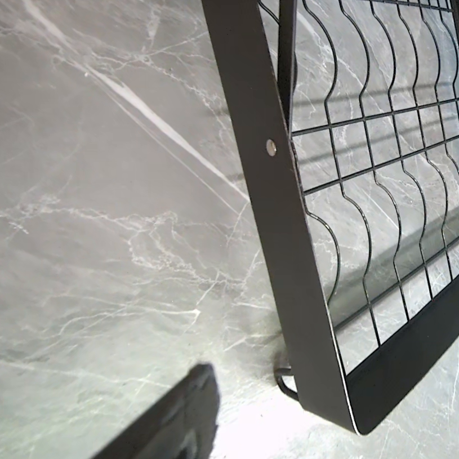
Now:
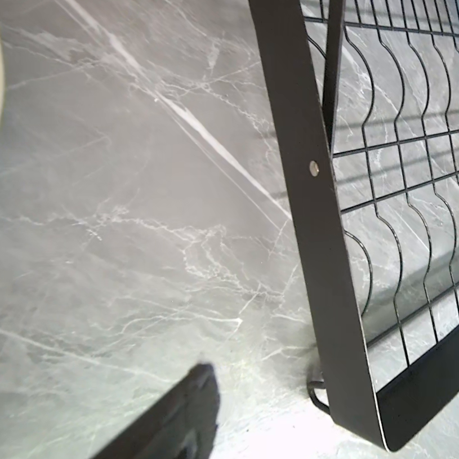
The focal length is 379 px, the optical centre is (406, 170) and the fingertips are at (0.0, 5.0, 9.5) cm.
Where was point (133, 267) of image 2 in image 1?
[70, 261]
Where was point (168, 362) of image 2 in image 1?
[116, 361]
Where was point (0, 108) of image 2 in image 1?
out of view
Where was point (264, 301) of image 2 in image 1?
[224, 289]
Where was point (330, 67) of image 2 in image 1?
[285, 36]
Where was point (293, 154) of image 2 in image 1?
[246, 132]
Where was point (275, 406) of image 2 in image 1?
[240, 396]
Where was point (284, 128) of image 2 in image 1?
[236, 104]
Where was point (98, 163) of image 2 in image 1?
[18, 147]
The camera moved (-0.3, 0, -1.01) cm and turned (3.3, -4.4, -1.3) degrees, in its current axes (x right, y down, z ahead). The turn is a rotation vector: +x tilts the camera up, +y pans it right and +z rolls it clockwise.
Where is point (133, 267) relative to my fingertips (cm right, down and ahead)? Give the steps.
Match in image 1: (70, 261)
Lens distortion: small
With the camera's turn undone = (70, 261) rotated by (-3.3, 4.4, 1.3) degrees = (112, 271)
Parallax in x = 112 − 133 = -21 px
Pixels from centre = 112 − 406 = -294 px
Depth = (focal length × move right − pixels from centre × move ahead) / parallax = (379 × (-0.3) − (-294) × (-1.01)) / (-21) = (-113.7 − 296.94) / (-21) = -410.64 / (-21) = 19.6 cm
Right of the camera ≈ -14.1 cm
Down from the camera ≈ 4.7 cm
Offset = (right, down, depth) − fingertips = (-14.1, 4.7, 19.6) − (0.0, 5.0, 9.5) = (-14.1, -0.3, 10.1) cm
Would closing now pinch that exact spot? no
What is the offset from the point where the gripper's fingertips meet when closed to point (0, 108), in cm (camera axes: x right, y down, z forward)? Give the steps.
Match in image 1: out of view, so can't triangulate
Estimated depth ≈ 15.4 cm
Right of the camera ≈ -16.6 cm
Down from the camera ≈ -2.3 cm
Offset = (right, down, depth) − fingertips = (-16.6, -2.3, 15.4) − (0.0, 5.0, 9.5) = (-16.6, -7.3, 5.9) cm
Would closing now pinch that exact spot? no
